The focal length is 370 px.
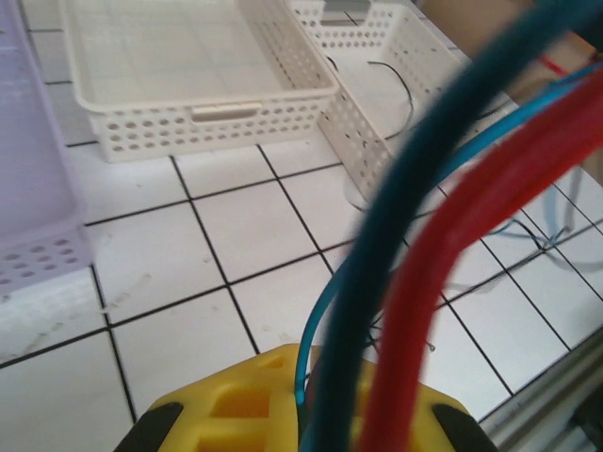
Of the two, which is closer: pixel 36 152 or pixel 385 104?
pixel 36 152

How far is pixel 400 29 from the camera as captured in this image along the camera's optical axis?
0.570 m

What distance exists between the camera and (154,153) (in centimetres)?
38.4

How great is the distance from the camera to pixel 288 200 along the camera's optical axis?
0.406 m

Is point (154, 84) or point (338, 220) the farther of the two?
point (154, 84)

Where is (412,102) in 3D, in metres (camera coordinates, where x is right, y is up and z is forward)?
(0.170, 0.191, 0.562)

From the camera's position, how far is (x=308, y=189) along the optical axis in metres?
0.420

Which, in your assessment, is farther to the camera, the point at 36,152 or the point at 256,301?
the point at 36,152

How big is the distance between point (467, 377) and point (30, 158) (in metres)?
0.460

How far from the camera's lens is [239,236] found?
365 millimetres

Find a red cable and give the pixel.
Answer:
(441,232)

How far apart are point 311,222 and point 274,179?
67mm

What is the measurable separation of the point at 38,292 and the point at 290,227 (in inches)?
8.84

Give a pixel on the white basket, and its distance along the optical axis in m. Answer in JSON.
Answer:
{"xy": [203, 113], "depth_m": 0.347}

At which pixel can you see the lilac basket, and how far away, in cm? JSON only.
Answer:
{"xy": [28, 188], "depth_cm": 33.6}

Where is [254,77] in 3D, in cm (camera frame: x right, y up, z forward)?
(-6.1, 20.3, 50.2)

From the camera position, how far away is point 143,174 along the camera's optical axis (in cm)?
37.7

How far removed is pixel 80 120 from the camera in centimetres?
39.5

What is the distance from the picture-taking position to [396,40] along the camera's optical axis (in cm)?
58.3

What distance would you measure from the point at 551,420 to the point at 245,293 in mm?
303
